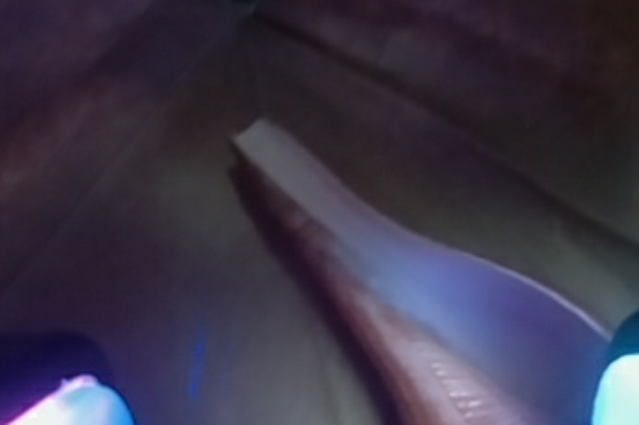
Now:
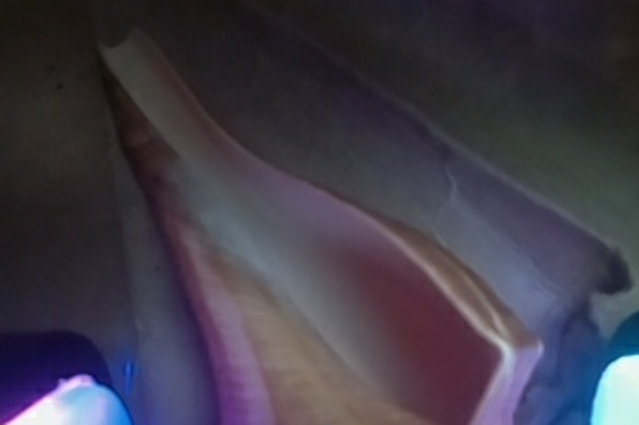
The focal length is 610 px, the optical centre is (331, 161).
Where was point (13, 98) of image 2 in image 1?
[209, 175]
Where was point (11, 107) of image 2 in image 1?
[208, 182]
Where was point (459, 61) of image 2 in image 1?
[552, 124]
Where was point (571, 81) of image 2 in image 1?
out of view
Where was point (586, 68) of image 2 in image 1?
out of view
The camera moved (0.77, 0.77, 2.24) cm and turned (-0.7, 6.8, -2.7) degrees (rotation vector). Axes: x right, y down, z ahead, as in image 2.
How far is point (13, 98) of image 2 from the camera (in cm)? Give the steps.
Match in image 1: (209, 175)
Lens distortion: too large to triangulate
Estimated depth ~ 7.4 cm
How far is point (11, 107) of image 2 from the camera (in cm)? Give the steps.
Match in image 1: (208, 182)
Lens distortion: too large to triangulate
Estimated depth ~ 7.4 cm
